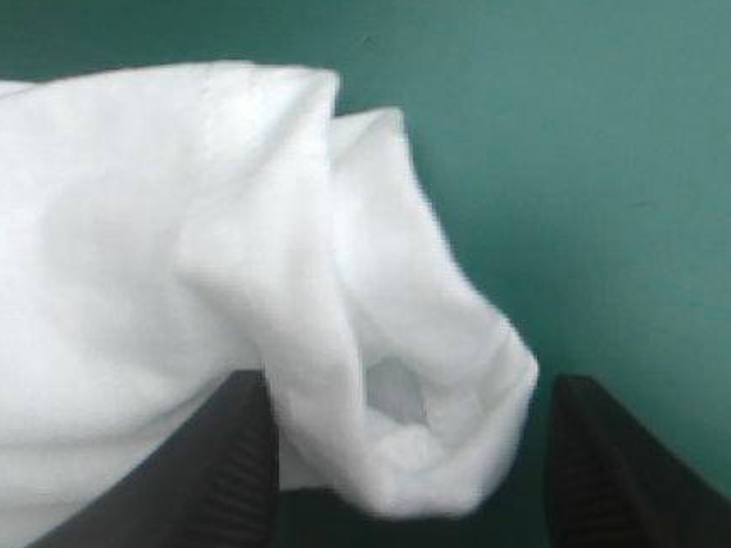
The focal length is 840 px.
Measured at the fingertips, my distance to the T-shirt at [405, 407] is 0.8 centimetres.
